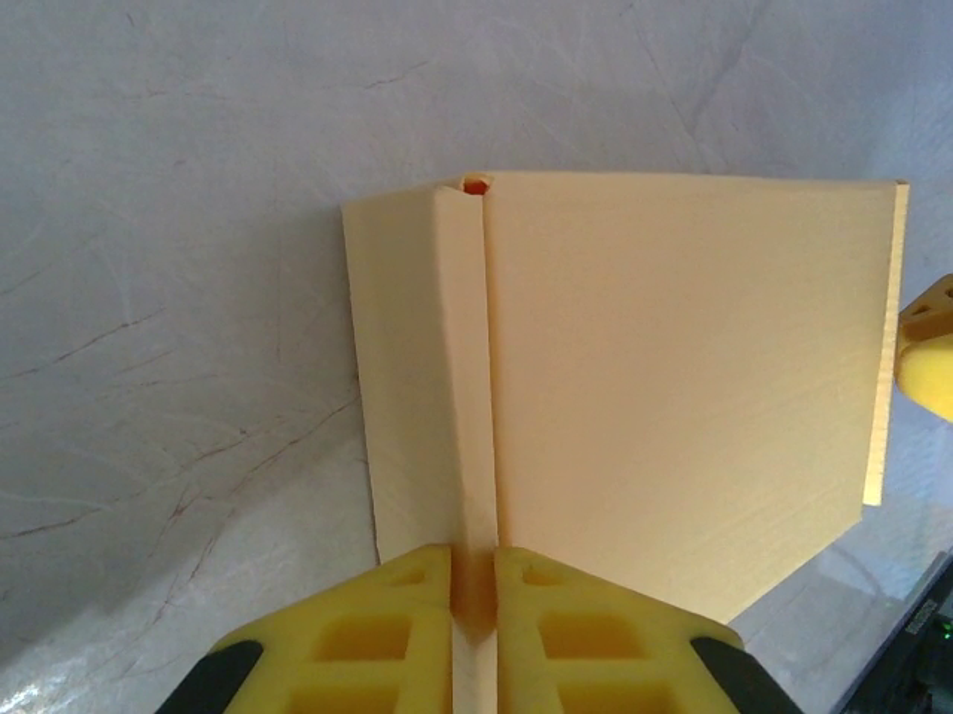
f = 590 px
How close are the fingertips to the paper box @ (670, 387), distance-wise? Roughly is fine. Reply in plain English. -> The gap is 54 millimetres.
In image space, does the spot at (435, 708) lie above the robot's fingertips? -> No.
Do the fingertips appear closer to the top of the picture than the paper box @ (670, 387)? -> No.
